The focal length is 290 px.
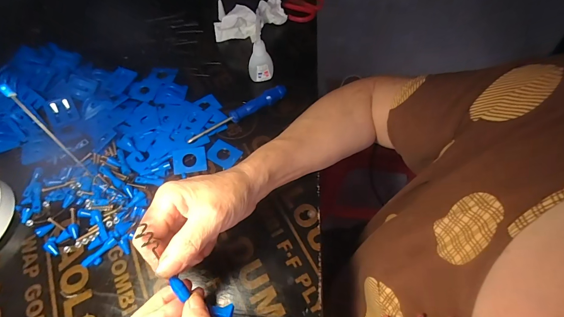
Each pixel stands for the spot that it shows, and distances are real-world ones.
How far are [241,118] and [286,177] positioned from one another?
129mm

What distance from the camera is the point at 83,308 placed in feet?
0.95

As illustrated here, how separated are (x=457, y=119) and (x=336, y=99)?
5.34 inches

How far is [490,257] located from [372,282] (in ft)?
0.40

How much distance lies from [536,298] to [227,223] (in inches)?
8.35

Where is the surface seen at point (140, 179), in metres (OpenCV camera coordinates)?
(-0.173, 0.026, 0.360)

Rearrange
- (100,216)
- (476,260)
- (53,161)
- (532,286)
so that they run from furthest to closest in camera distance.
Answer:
(53,161) > (100,216) > (476,260) > (532,286)

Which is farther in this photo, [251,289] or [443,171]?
[251,289]

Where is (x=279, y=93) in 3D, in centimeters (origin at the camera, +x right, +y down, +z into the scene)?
(-0.3, -9.2, 41.5)

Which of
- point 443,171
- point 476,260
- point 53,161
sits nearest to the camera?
point 476,260

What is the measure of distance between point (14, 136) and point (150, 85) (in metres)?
0.18

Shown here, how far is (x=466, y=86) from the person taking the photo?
0.26 metres

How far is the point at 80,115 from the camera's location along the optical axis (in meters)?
0.41

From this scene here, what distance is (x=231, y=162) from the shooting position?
0.38m

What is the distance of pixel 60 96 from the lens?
1.385 feet

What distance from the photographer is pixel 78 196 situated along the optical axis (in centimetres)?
35.1

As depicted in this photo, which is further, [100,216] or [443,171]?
[100,216]

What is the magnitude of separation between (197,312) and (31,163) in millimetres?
318

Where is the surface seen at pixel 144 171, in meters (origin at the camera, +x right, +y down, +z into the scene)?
(-0.171, 0.016, 0.366)

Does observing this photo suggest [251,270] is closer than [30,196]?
Yes

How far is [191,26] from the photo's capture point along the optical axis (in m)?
0.50

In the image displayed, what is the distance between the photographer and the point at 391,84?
34.5 centimetres

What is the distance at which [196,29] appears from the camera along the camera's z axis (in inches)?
19.53
